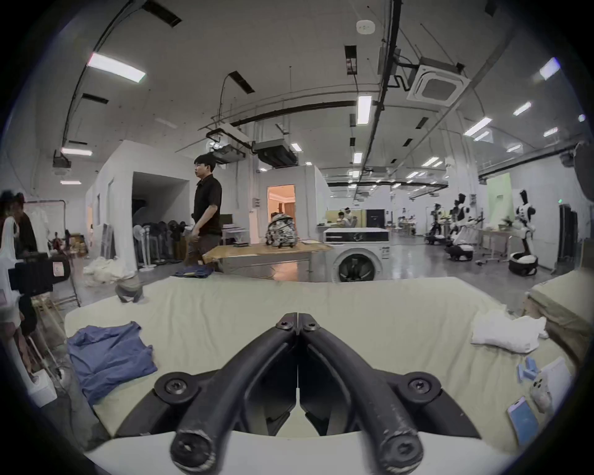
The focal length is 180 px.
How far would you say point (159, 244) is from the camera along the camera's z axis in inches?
160.83

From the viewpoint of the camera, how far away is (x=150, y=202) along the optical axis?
5.270 meters

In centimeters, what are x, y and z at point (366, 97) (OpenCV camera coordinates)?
(139.4, -281.4, 261.4)

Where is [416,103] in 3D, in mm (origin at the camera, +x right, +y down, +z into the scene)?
(4276, -4792, 4079)

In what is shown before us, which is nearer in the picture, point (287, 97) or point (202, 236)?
point (202, 236)

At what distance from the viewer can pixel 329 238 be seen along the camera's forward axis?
1551 millimetres

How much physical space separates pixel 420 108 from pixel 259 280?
25.228ft

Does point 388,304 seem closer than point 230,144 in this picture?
Yes

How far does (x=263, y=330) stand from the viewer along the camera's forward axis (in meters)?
0.568

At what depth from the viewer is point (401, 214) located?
7.093 metres

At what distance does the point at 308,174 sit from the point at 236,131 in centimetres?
324.6

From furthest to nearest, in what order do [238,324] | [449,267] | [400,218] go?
[400,218] > [449,267] > [238,324]

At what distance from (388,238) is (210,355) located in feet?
4.932

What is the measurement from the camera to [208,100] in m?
4.269

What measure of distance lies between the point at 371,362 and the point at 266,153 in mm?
6075

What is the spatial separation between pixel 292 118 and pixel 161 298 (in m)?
7.424

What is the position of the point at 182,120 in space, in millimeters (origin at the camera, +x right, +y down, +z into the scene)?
(-4546, -4668, 5019)

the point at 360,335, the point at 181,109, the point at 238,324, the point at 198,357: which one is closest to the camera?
the point at 198,357

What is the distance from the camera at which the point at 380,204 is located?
7293 mm

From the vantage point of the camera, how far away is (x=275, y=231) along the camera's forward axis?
1.501 meters

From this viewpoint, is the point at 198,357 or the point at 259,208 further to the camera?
the point at 259,208

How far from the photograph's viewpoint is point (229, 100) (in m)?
4.603

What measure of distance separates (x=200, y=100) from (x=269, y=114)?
2.976 m
